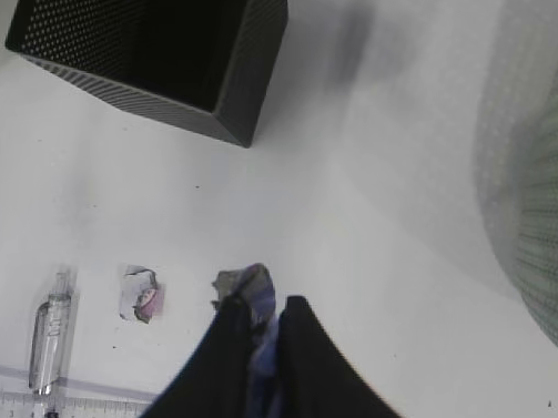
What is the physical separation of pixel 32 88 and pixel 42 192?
0.06 meters

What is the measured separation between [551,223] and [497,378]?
0.323 feet

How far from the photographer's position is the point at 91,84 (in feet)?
0.67

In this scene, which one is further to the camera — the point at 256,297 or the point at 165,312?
the point at 165,312

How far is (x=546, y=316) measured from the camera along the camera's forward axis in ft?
0.70

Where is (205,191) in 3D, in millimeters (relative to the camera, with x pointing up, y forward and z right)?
(9, 279, -38)

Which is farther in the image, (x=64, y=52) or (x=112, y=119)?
(x=112, y=119)

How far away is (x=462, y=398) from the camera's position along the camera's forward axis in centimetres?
27.3

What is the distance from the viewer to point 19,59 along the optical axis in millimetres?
283

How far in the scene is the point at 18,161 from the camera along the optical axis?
283mm

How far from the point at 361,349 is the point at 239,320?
0.18m

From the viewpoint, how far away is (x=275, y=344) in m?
0.11

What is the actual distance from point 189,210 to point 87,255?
0.191 ft

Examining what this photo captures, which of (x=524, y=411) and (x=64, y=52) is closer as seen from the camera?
(x=64, y=52)

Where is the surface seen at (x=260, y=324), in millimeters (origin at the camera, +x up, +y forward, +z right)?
(-22, 105, -4)

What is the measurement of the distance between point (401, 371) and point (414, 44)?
164 millimetres

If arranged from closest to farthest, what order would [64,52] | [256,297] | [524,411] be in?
[256,297] < [64,52] < [524,411]

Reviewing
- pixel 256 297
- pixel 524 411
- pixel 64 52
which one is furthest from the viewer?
pixel 524 411

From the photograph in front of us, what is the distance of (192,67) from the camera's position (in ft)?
0.90

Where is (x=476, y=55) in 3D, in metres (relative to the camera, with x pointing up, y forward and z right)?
(0.076, 0.273, 0.098)

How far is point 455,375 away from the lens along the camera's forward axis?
0.27 meters

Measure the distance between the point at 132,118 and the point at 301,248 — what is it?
4.36 inches

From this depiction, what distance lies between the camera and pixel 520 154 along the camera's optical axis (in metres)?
0.27
